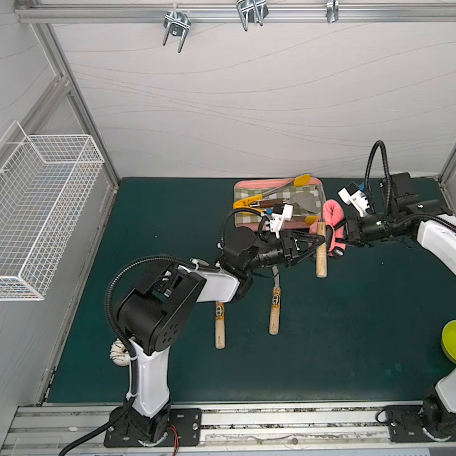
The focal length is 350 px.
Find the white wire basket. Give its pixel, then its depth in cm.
(6, 229), 69.9 cm
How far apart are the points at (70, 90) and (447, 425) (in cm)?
120.8
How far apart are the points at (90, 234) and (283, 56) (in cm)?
81.9
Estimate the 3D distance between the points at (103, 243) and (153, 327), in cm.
67.4
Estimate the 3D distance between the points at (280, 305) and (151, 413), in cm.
39.9
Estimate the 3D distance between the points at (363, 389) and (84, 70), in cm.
108.9
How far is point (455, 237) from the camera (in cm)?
57.2
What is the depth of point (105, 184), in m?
1.23
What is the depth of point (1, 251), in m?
0.67
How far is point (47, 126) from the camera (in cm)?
83.5
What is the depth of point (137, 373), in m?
0.57
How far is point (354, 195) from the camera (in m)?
0.80
